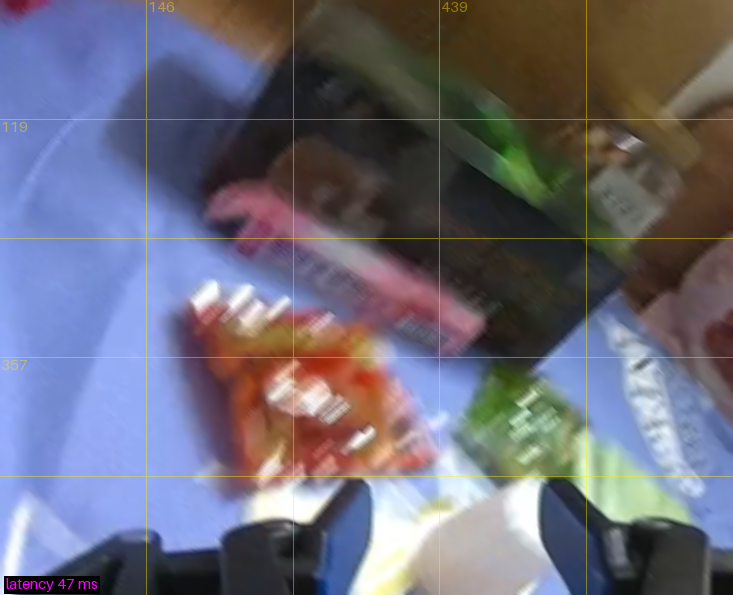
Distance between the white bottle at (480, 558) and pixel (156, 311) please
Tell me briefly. Just about 13.1 cm.
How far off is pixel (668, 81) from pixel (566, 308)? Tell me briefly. About 26.4 cm, straight-line.
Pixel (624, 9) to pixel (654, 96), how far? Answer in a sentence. I get 8.2 cm.
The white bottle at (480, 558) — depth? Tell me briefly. About 18.3 cm.
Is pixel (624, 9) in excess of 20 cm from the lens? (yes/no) yes
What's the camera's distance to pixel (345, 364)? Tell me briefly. Somewhere near 24.0 cm.
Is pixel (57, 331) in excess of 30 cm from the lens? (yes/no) no
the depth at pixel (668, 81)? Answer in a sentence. Its depth is about 45.2 cm.
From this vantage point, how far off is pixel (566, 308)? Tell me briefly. 31.6 cm from the camera.
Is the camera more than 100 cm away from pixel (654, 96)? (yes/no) no
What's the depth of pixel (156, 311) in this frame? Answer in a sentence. It's roughly 20.7 cm from the lens.
